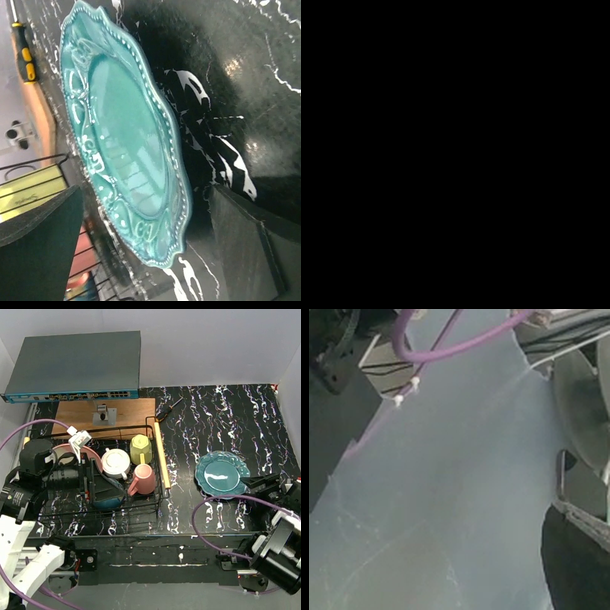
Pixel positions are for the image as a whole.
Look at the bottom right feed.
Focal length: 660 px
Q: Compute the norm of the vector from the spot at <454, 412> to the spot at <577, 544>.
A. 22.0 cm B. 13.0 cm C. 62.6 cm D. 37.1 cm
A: C. 62.6 cm
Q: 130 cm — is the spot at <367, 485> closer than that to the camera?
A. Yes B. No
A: A. Yes
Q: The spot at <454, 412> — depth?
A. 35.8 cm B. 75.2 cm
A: B. 75.2 cm
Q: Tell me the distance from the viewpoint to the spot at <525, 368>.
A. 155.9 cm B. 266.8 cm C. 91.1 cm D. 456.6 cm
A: C. 91.1 cm
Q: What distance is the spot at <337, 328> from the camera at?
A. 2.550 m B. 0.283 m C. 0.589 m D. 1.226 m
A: C. 0.589 m
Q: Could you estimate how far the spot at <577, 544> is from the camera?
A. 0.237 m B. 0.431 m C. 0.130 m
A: C. 0.130 m
